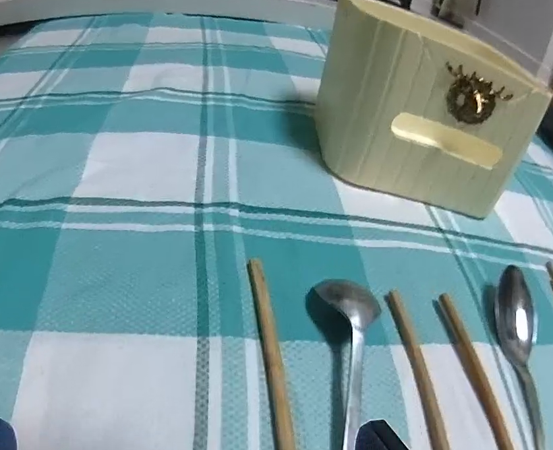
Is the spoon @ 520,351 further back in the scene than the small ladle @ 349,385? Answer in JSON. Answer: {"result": true}
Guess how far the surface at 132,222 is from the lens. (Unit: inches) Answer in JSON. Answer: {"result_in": 8.8}
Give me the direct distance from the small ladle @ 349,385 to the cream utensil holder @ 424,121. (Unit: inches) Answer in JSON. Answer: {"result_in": 7.3}
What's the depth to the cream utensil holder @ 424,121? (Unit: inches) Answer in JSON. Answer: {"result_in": 10.5}
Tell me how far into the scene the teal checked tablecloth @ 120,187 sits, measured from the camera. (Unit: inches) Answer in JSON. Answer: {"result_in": 9.7}
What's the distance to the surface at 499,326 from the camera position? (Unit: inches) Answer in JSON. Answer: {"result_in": 8.7}
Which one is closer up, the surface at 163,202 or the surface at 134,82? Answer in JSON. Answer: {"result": "surface at 163,202"}
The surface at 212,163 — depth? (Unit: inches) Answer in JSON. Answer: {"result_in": 11.2}
